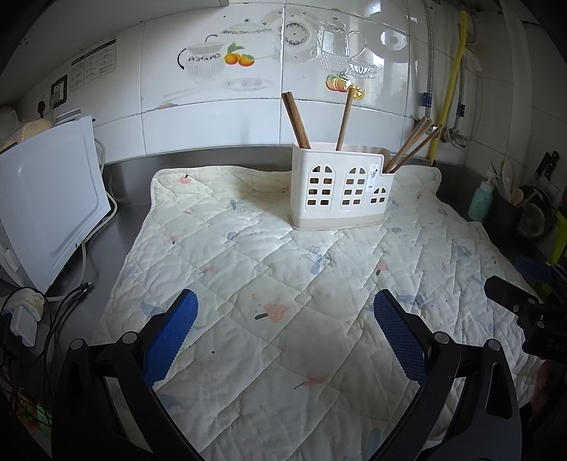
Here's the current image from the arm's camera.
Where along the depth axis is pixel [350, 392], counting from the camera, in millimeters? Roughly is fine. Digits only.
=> 155
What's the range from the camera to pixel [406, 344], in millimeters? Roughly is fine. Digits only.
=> 70
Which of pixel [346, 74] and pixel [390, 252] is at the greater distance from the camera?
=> pixel [346, 74]
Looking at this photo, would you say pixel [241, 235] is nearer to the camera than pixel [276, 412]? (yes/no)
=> No.
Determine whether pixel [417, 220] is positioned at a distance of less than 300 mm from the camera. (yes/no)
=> No.
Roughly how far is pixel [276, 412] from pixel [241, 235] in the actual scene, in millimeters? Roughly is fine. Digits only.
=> 270
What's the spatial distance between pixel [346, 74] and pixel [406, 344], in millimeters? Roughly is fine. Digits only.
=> 527
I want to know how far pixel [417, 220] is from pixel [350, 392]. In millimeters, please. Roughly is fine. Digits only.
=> 408
